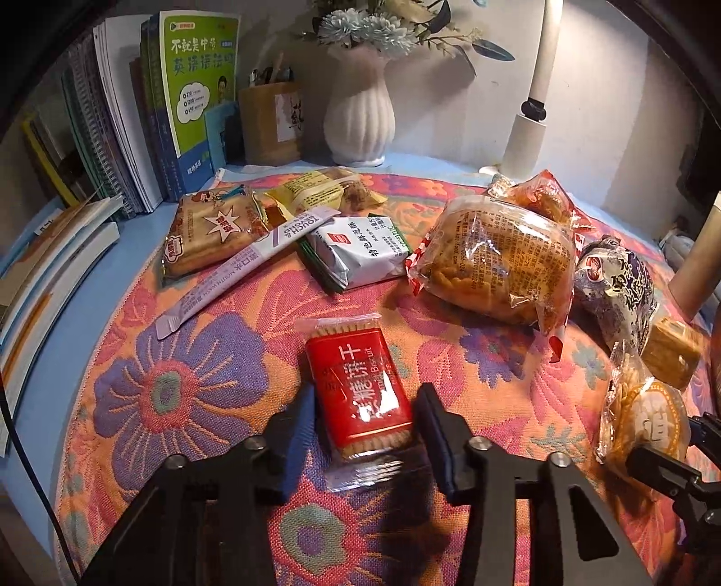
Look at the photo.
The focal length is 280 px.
the biscuit pack @ (359, 388) distance from lens:
0.11 m
depth margin point (455, 277) over point (204, 415):
0.03 m
the floral tablecloth @ (189, 392) distance from lens:
0.11 m
larger camera distance point (363, 306) or point (342, 443):
point (363, 306)
point (370, 329) camera range:
0.13 m
point (597, 363) depth (from camera):
0.14 m
point (217, 427) range from camera:
0.11 m
